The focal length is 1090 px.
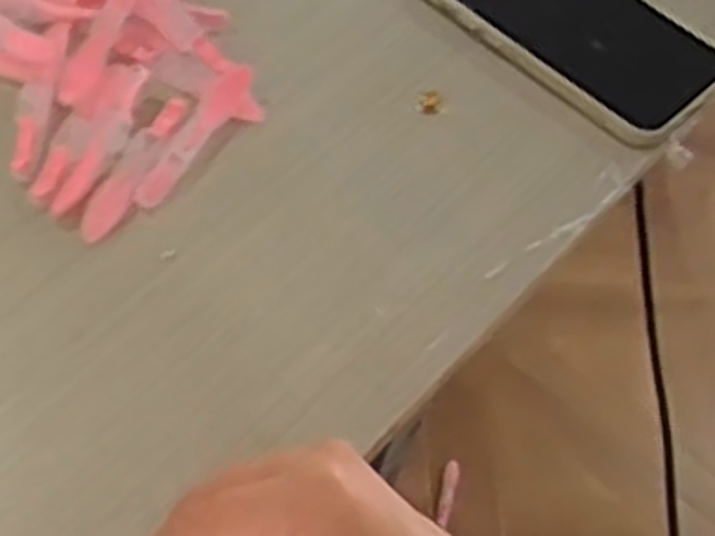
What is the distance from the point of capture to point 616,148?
1.585 feet

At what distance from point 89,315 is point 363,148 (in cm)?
13.9

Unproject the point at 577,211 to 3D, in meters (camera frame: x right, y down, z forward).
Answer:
(0.091, -0.024, 0.468)

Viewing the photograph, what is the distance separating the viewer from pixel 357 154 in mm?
469

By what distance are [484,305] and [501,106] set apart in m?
0.097

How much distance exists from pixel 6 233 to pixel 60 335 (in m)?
0.052

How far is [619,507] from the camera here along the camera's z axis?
47.47 inches

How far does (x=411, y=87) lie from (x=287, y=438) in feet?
0.590

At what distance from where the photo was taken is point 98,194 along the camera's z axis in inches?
17.22

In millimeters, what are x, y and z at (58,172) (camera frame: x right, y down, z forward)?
(-123, -39, 438)

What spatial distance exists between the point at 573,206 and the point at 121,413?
20.8 centimetres

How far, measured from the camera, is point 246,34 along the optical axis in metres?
0.490

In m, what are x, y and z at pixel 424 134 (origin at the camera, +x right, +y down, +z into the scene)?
(0.028, -0.058, 0.479)

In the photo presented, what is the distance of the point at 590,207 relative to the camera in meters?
0.471

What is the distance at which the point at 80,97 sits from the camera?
1.480 feet

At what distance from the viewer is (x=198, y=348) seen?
1.338ft

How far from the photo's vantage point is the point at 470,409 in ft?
4.218
